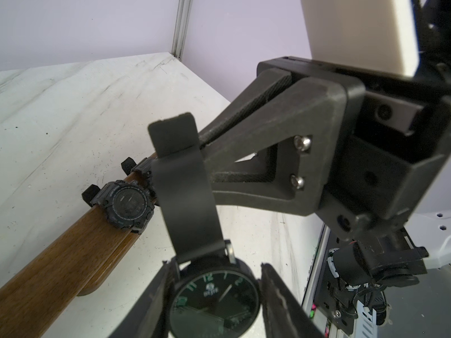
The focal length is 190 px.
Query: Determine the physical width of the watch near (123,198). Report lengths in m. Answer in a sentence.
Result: The watch near (123,198) measures 0.06 m across.
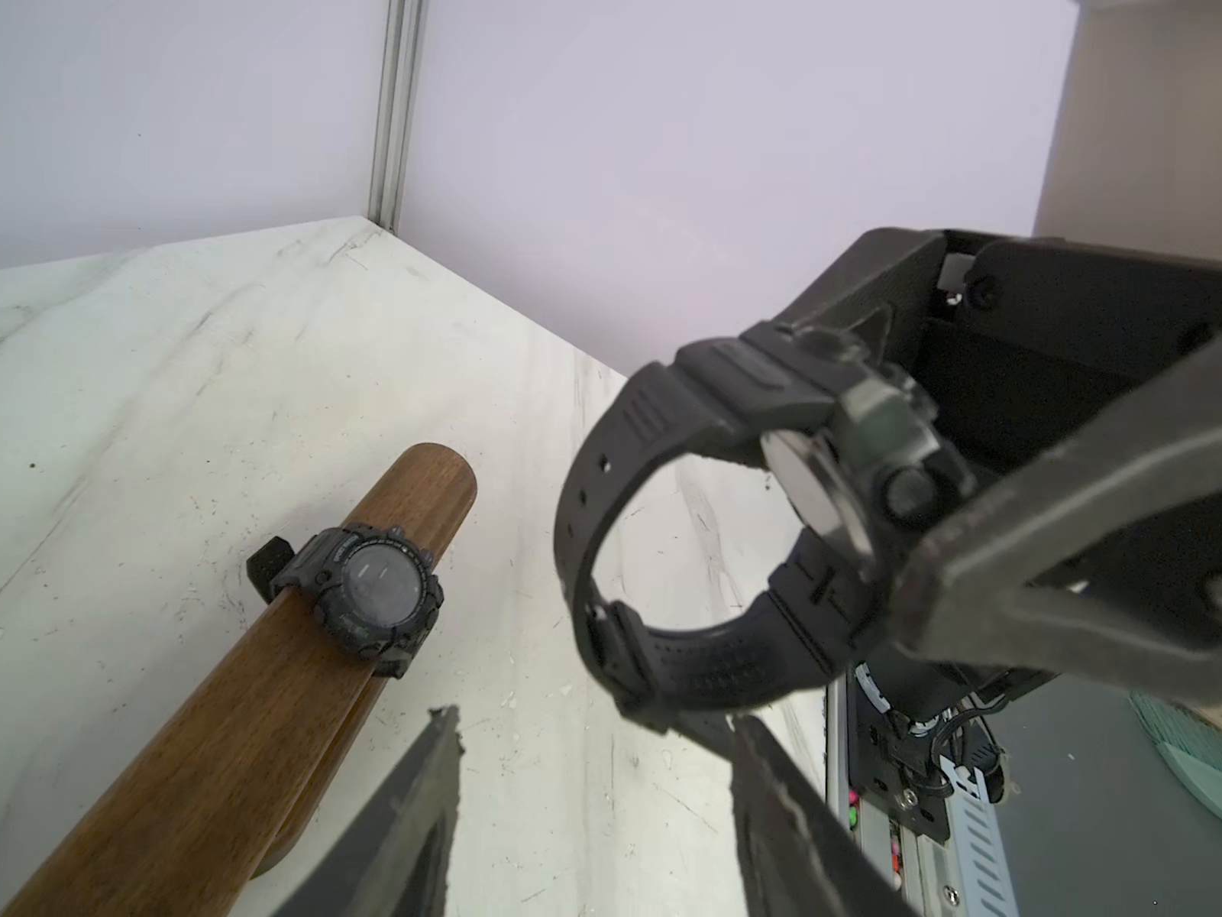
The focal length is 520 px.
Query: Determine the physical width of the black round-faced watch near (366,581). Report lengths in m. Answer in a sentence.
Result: The black round-faced watch near (366,581) measures 0.07 m across.
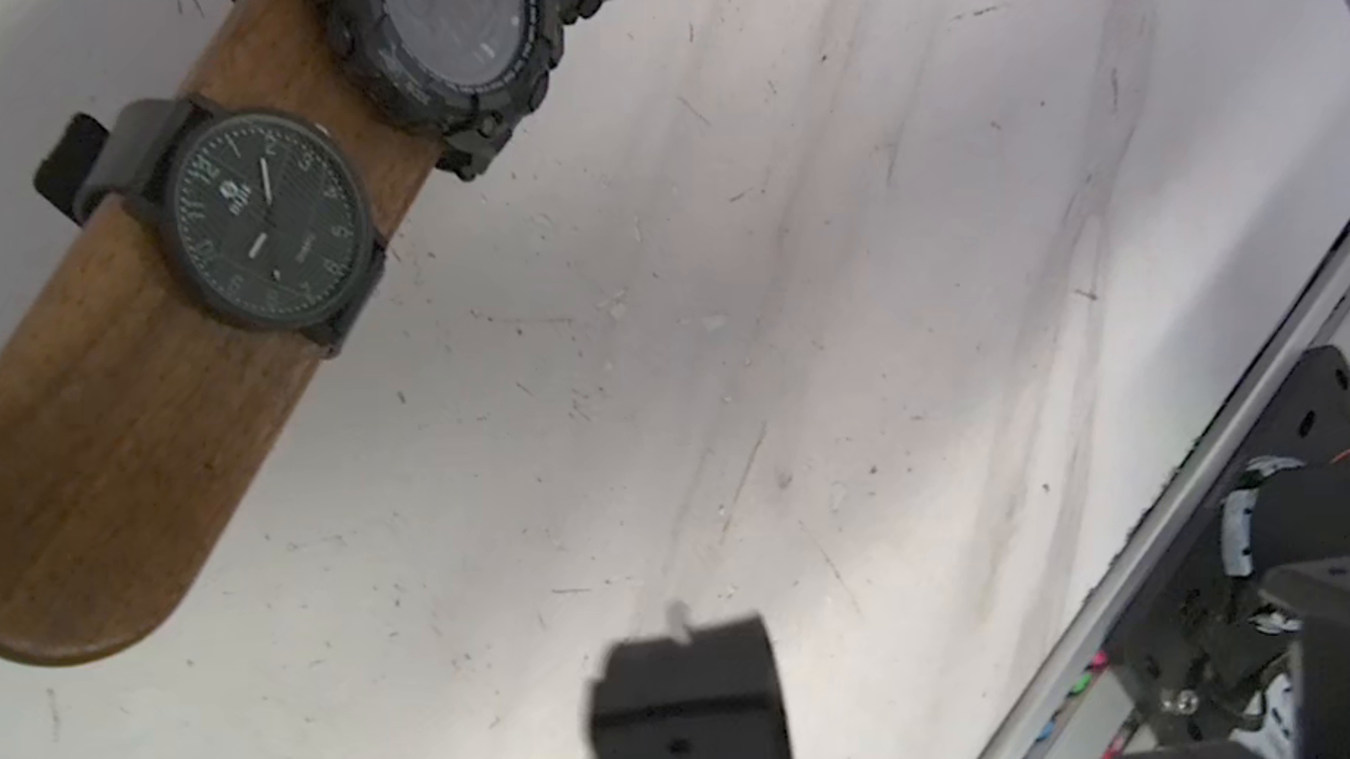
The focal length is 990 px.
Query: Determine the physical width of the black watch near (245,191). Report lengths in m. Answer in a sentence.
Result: The black watch near (245,191) measures 0.04 m across.
